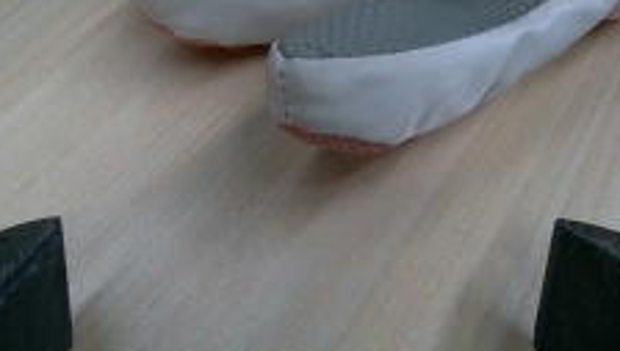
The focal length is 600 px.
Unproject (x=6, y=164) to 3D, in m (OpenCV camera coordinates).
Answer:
(-0.060, -0.002, 0.113)

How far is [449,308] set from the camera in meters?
0.11

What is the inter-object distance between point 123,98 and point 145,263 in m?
0.04

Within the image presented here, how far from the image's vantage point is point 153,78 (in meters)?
0.13

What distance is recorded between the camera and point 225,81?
0.13 m

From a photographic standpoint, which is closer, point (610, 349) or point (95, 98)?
point (610, 349)

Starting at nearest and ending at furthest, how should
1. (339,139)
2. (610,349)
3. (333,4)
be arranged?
(610,349)
(339,139)
(333,4)

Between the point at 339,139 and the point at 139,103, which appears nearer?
the point at 339,139

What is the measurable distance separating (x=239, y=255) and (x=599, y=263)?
0.06 metres

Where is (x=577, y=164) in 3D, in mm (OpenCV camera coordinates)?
(53, -2, 126)

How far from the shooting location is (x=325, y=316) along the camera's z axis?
103 mm

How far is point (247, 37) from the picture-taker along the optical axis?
12.6 centimetres

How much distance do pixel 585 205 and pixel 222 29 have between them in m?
0.08

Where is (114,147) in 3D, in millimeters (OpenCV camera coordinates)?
(-39, -6, 118)

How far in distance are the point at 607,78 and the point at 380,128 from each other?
66 millimetres

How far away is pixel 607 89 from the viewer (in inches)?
5.40

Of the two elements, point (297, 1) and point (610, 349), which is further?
point (297, 1)

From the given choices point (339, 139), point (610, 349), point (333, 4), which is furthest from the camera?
point (333, 4)

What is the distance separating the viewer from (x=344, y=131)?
0.328 ft

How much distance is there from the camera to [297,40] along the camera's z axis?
0.10 meters

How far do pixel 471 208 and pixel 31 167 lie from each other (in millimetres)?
86

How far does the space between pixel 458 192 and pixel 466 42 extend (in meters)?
0.03

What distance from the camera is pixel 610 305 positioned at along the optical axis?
76 mm
